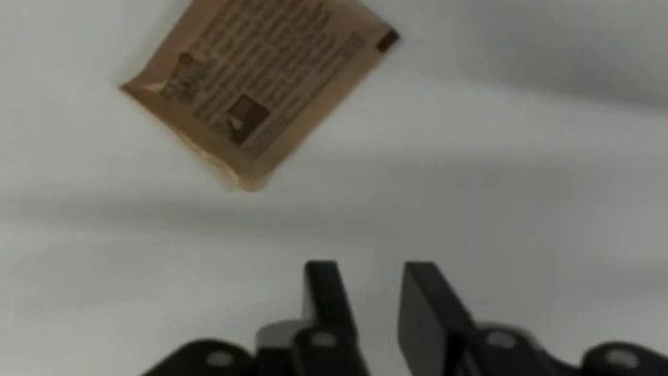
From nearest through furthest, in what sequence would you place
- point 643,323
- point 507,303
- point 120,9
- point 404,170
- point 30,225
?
point 120,9 → point 30,225 → point 404,170 → point 507,303 → point 643,323

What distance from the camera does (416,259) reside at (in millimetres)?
248

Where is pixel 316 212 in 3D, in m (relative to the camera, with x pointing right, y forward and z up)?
(-0.006, 0.228, -0.008)

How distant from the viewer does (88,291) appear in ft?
0.737

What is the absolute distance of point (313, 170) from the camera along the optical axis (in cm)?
21.9

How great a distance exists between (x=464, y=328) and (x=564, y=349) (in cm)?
16.9

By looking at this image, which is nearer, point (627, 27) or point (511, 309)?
point (627, 27)

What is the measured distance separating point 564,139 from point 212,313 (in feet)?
0.413

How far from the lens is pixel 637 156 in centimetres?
24.4

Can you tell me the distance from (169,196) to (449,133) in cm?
8.6

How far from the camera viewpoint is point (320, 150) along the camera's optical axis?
215 millimetres

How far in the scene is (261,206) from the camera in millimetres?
222

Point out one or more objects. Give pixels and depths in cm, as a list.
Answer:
- tan square (256, 57): 19.3 cm

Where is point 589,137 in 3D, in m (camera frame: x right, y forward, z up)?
(0.077, 0.236, 0.015)

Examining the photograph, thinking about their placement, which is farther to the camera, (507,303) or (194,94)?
(507,303)

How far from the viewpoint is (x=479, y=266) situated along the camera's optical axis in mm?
257

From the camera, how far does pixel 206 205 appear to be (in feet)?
0.711

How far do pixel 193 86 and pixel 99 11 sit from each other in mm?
31
